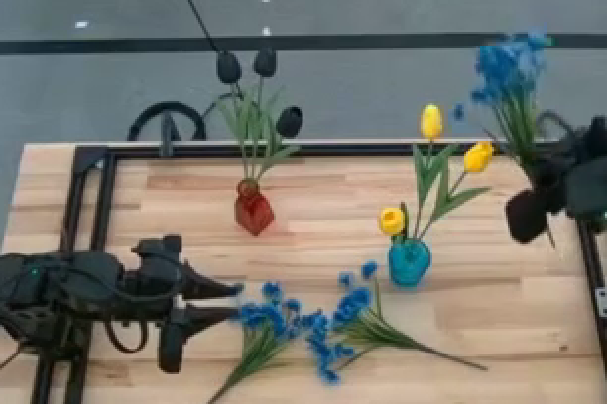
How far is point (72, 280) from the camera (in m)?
0.695
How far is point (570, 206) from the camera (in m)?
0.737
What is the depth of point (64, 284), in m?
0.691
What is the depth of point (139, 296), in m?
0.768
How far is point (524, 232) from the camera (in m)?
0.739
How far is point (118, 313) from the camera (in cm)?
77.8
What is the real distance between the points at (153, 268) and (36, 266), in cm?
14.6
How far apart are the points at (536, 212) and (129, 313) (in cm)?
50.5
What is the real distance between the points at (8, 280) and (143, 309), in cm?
15.9
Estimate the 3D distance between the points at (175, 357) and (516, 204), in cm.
43.7
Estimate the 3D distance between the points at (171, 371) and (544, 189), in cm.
50.3
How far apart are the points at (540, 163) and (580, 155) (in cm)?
11.4
